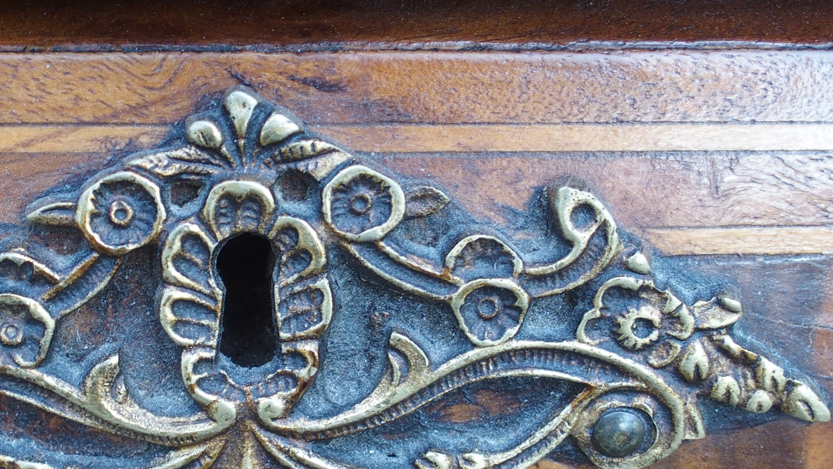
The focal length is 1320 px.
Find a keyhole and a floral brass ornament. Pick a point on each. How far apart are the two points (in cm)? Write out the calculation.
Keyhole: pixel (248, 300), depth ≈ 13.6 cm
Floral brass ornament: pixel (277, 412), depth ≈ 12.7 cm
Offset across the image ≈ 1.1 cm
Depth offset = 13.6 − 12.7 = 0.9 cm
Straight-line distance = √(offset across the image² + depth offset²) = √(1.1² + 0.9²) = 1.4 cm
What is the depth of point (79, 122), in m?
0.13
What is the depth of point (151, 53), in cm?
12.6
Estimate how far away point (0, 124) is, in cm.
12.6
